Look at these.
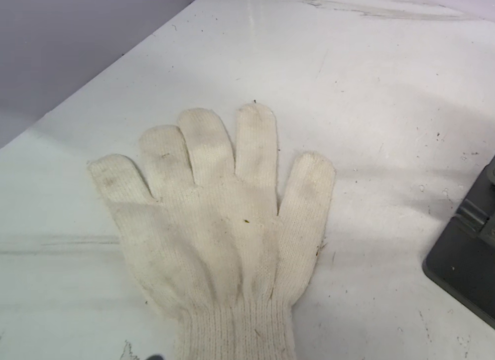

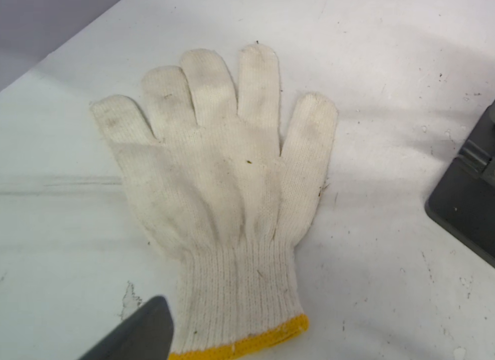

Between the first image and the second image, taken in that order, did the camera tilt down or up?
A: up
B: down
B
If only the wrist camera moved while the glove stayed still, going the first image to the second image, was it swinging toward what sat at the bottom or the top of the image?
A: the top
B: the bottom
B
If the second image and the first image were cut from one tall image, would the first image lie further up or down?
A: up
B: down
A
